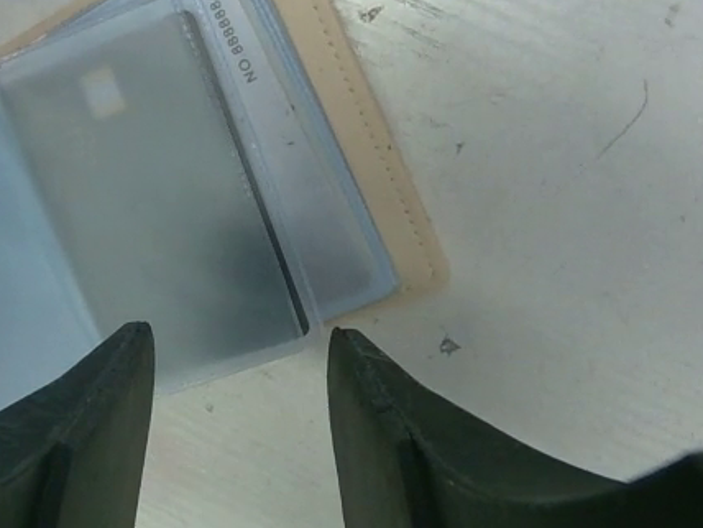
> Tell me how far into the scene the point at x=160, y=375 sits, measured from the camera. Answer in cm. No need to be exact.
About 20 cm.
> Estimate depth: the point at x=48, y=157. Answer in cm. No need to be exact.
About 19 cm.
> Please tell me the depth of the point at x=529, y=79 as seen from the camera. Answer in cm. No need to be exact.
About 17 cm.
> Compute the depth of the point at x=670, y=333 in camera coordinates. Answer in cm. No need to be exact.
About 19 cm.
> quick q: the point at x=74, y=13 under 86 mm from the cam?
No.
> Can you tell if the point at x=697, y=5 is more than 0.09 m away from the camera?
Yes.
